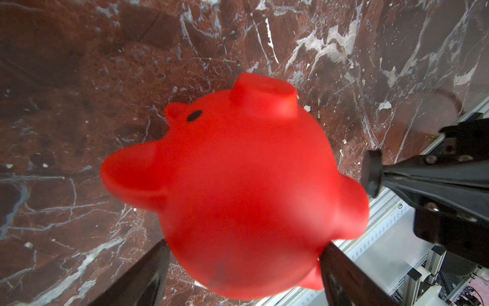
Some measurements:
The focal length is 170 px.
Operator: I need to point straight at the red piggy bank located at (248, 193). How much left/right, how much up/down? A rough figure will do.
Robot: right: 0 cm and up: 4 cm
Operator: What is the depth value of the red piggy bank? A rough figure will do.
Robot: approximately 7 cm
